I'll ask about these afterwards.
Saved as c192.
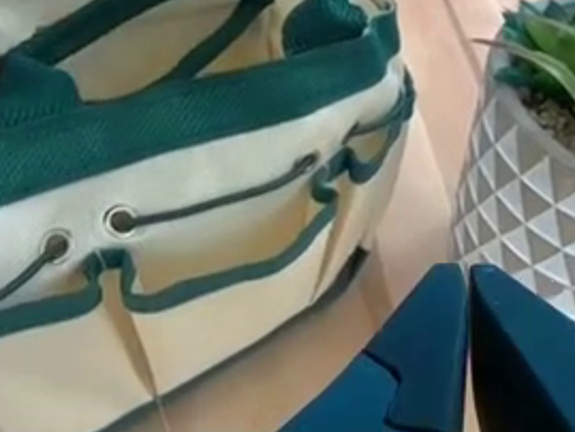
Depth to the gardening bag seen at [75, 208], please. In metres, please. 0.209 m.
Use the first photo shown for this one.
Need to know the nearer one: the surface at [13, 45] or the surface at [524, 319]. The surface at [524, 319].
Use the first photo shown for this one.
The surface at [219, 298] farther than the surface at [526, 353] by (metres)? 0.160 m.
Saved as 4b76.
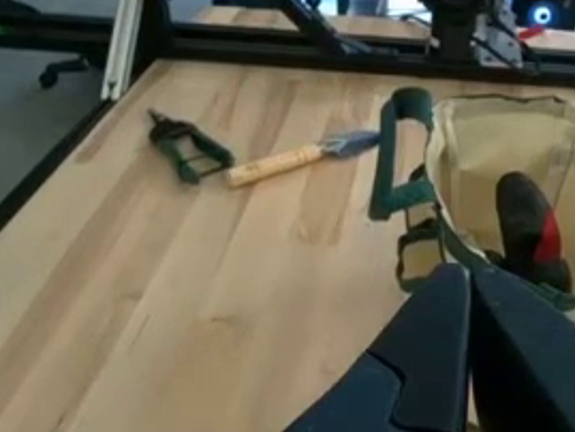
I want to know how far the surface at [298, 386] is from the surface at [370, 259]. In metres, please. 0.134 m.
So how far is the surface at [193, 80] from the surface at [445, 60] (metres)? 0.295 m.
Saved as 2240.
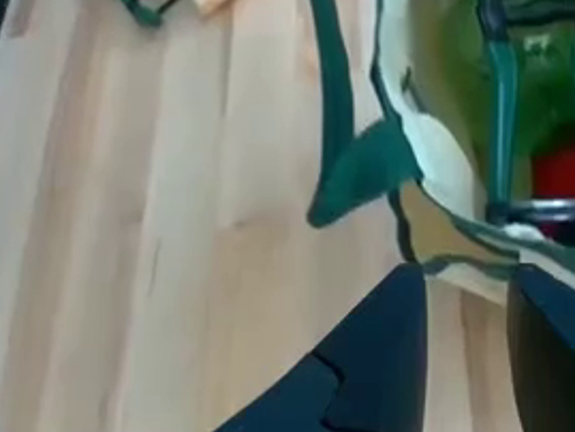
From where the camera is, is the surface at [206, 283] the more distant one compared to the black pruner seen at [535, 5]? Yep.
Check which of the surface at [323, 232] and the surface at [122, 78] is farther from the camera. The surface at [122, 78].
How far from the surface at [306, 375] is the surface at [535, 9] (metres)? 0.215 m.
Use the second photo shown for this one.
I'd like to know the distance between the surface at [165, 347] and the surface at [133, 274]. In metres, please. 0.084 m.
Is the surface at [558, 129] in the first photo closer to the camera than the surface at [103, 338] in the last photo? Yep.
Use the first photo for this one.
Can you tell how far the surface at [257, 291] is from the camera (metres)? 0.239 m.
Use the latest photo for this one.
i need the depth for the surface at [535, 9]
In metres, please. 0.243 m.
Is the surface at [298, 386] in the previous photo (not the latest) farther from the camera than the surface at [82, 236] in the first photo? Yep.
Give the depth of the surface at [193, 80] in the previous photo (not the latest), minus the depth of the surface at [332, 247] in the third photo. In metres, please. 0.460 m.
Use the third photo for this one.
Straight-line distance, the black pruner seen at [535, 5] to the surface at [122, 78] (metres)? 0.309 m.
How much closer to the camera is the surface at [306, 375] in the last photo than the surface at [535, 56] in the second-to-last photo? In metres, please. 0.728 m.
